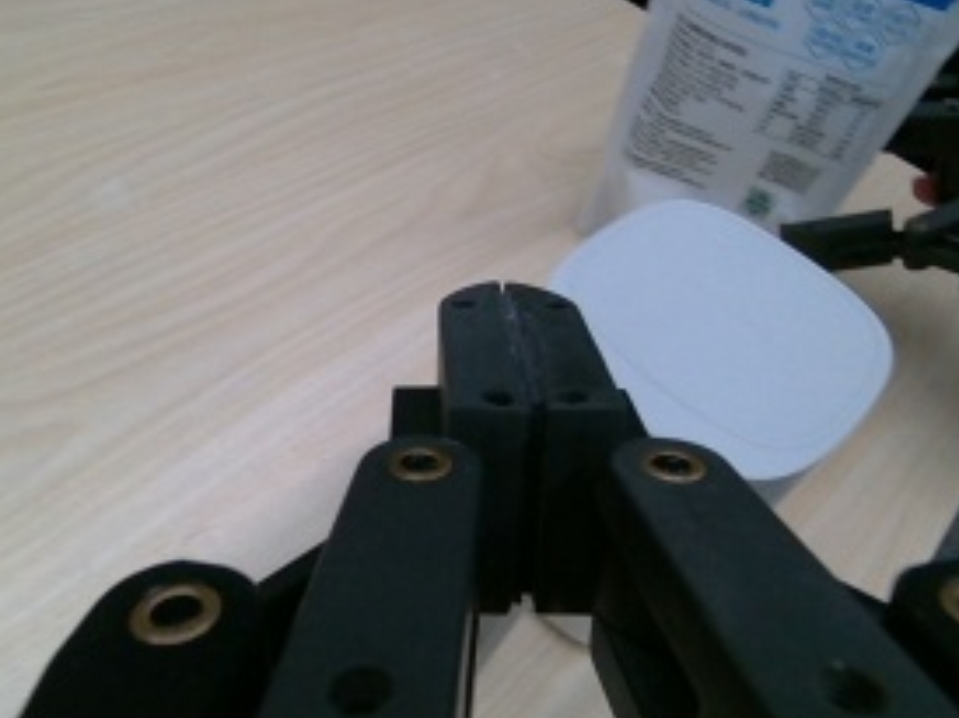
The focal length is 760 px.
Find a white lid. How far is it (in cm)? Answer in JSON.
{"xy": [743, 341], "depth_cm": 17.7}
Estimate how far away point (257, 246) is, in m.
0.33
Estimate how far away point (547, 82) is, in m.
0.47
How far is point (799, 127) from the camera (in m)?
0.29
